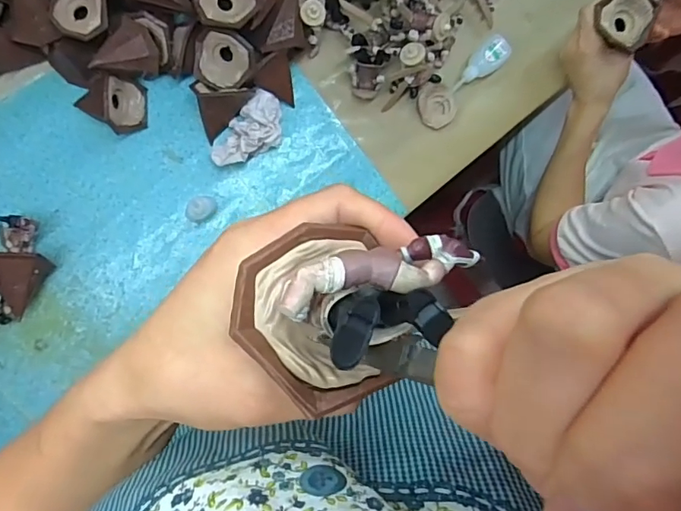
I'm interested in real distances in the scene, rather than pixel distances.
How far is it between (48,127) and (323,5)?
0.336m

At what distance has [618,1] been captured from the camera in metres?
0.565

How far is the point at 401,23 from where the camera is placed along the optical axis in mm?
563

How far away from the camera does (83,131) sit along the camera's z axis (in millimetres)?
551

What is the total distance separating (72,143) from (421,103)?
41.0 centimetres

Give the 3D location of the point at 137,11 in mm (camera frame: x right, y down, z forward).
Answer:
(-213, -256, 516)

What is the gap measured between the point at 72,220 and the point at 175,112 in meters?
0.170

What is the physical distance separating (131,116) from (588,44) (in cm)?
52.2

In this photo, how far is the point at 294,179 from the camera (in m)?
0.593

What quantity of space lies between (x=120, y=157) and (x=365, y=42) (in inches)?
12.26

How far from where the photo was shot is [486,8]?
624mm

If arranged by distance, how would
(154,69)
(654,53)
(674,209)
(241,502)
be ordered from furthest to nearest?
1. (654,53)
2. (154,69)
3. (674,209)
4. (241,502)

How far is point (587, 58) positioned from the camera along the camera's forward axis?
0.590 meters

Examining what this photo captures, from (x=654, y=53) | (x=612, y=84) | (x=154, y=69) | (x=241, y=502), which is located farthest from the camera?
(x=654, y=53)

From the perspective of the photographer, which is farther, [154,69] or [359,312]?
[154,69]

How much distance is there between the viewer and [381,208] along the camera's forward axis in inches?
7.38

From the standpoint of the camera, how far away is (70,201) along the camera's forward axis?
21.69 inches

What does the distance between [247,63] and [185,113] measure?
0.096 meters

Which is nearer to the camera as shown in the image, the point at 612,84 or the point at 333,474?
the point at 333,474

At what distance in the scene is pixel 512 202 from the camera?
0.876m

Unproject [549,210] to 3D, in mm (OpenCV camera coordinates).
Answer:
(277, -60, 678)

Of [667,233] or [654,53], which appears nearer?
[667,233]

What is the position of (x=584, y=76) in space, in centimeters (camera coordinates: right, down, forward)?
(28.5, -21.0, 60.2)
